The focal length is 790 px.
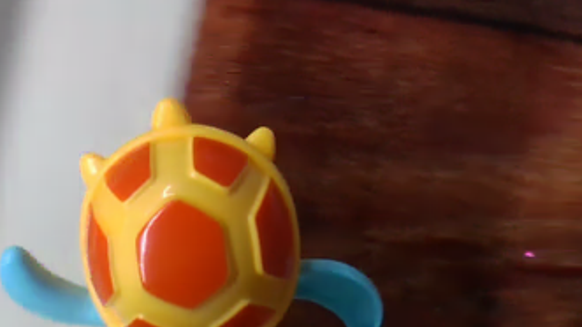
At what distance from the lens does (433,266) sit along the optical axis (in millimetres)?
568

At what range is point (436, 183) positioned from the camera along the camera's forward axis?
22.26 inches

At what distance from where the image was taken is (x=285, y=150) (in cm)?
56.2

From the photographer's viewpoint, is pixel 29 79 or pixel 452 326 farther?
pixel 452 326

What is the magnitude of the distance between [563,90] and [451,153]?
8.7cm

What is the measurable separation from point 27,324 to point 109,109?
0.294 ft

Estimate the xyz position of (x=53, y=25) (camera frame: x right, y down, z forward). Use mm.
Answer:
(-92, -53, 300)

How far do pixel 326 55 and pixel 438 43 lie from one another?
7.8 cm

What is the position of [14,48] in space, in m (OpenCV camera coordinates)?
(-0.107, -0.045, 0.300)

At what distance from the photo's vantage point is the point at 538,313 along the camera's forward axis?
57.1 cm

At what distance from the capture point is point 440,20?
561mm

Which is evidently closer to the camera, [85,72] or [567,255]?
[85,72]

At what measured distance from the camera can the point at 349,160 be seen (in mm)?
563

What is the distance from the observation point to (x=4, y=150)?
0.301 meters

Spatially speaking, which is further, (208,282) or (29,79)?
(29,79)

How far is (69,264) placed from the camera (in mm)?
304

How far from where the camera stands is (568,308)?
0.572 m

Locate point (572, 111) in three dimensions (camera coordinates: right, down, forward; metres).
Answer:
(0.192, -0.036, 0.565)

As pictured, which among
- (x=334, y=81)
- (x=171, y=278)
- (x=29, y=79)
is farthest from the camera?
(x=334, y=81)

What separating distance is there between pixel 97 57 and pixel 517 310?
0.383m

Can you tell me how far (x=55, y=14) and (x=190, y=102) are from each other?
260mm

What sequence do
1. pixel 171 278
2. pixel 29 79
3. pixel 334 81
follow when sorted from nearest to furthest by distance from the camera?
pixel 171 278 → pixel 29 79 → pixel 334 81

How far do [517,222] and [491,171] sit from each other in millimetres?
40
